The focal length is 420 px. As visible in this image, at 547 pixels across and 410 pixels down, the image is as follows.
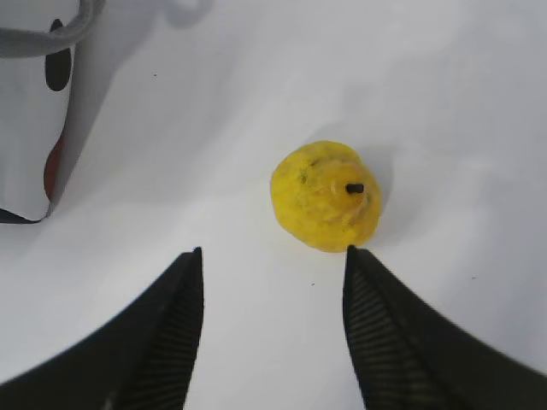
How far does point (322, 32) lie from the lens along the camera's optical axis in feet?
1.235

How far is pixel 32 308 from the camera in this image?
1.008 ft

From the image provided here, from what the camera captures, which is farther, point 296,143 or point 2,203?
point 296,143

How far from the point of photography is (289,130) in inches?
13.60

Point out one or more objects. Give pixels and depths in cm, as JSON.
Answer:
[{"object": "lunch bag", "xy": [30, 120], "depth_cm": 28.0}, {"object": "pear", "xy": [326, 196], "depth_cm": 26.0}]

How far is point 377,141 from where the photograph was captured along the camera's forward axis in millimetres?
344

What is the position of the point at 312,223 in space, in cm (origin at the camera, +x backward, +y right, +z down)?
(-25.7, 2.3, 2.1)

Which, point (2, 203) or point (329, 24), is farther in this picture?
point (329, 24)

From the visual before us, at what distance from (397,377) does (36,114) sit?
28.9 centimetres

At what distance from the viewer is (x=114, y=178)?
0.333 metres

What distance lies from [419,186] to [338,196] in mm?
105

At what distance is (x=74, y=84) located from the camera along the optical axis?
1.170 feet

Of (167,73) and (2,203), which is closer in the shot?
(2,203)

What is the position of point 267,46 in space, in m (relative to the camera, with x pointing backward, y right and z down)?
(-0.372, -0.007, -0.126)

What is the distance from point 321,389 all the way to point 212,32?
301 millimetres

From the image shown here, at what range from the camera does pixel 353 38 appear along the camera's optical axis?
0.374 metres

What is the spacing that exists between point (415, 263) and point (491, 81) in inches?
6.85

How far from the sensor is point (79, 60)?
0.363m
